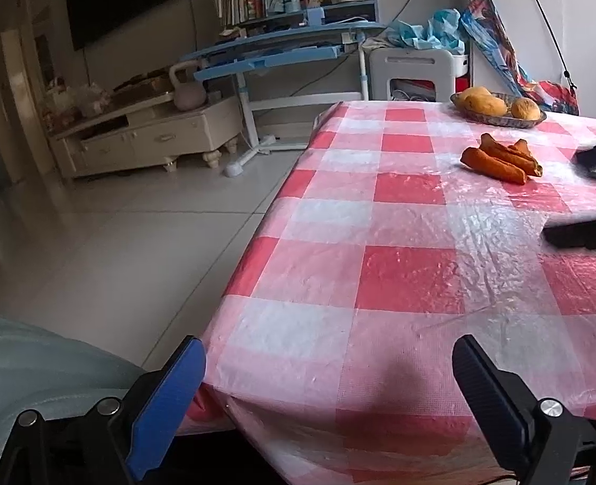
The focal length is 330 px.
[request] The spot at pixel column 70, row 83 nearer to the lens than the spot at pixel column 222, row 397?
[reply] No
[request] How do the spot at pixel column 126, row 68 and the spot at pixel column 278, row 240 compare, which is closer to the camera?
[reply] spot at pixel column 278, row 240
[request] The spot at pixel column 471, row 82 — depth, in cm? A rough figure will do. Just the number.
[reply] 107
